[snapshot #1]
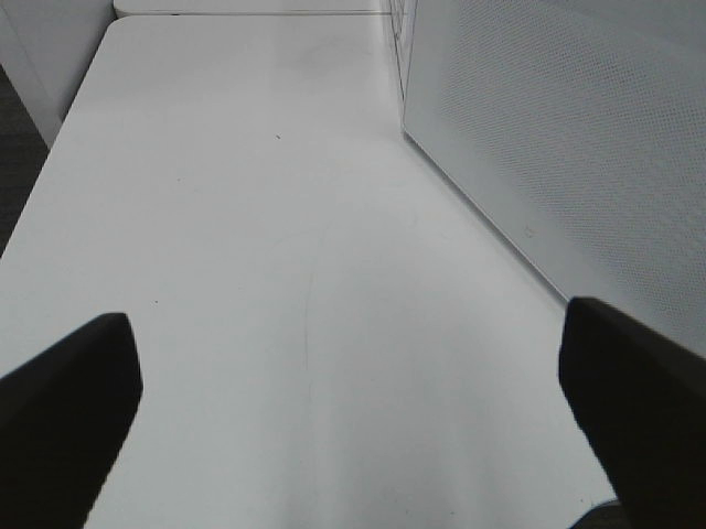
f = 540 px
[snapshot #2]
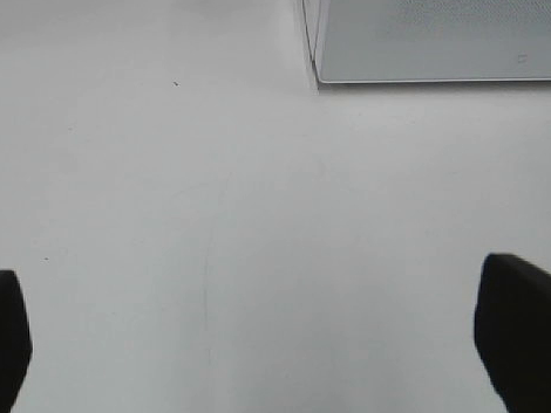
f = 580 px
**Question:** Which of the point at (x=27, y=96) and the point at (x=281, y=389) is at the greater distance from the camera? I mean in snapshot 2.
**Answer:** My answer is the point at (x=27, y=96).

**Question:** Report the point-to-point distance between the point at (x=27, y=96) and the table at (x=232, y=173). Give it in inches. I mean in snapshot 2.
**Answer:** Just about 8.2 inches.

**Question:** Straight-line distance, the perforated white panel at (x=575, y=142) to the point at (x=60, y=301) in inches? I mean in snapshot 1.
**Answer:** Best guess: 15.4 inches.

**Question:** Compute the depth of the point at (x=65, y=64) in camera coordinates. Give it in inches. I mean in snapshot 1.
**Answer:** 22.7 inches.

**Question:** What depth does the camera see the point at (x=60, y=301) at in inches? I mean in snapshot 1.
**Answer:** Approximately 16.7 inches.

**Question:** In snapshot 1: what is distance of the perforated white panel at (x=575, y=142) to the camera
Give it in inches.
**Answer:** Somewhere near 13.8 inches.

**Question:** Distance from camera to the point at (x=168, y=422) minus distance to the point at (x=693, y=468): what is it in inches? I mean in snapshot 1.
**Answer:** About 11.2 inches further away.

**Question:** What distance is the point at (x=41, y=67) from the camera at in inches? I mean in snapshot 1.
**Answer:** It's about 20.9 inches away.

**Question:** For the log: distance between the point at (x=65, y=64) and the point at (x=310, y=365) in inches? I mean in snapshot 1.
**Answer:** 16.8 inches or so.

